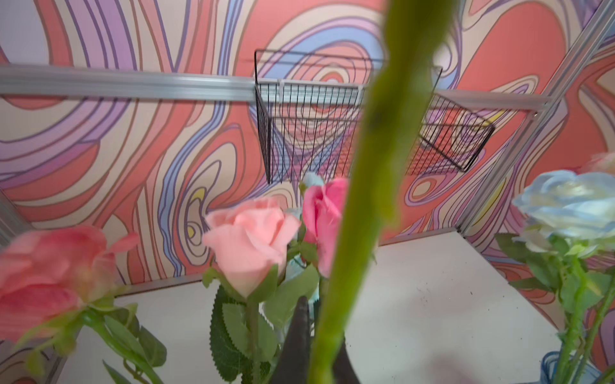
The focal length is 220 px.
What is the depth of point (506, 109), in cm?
59.0
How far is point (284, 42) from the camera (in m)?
0.374
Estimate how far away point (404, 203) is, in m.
0.694
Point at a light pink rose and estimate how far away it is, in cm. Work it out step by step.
Position in the image: (247, 239)
Edges: (216, 262), (290, 214)
Apparent size = √((290 - 216)² + (262 - 214)²) = 88 px
Actual size ≈ 4.8 cm
Distance from the camera = focal length × actual size / apparent size = 220 × 4.8 / 88 = 12.0 cm
